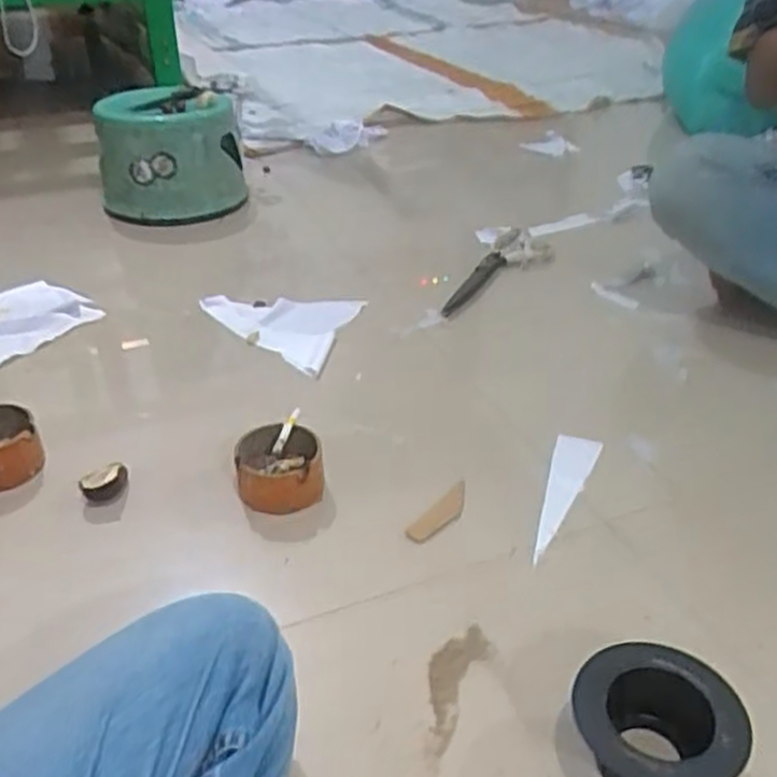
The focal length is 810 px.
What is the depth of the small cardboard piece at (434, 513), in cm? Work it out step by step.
Opposite edges: (406, 536), (465, 484)
Real span ≈ 7.3 cm
Apparent span = √((465 - 406)² + (536 - 484)²) = 79 px
Distance from the camera = focal length · real span / apparent span = 810 · 7.3 / 79 = 74.8 cm
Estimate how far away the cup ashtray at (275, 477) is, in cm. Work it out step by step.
Opposite edges: (279, 423), (279, 515)
Real span ≈ 8.8 cm
Apparent span = 515 - 423 = 92 px
Distance from the camera = focal length · real span / apparent span = 810 · 8.8 / 92 = 77.5 cm
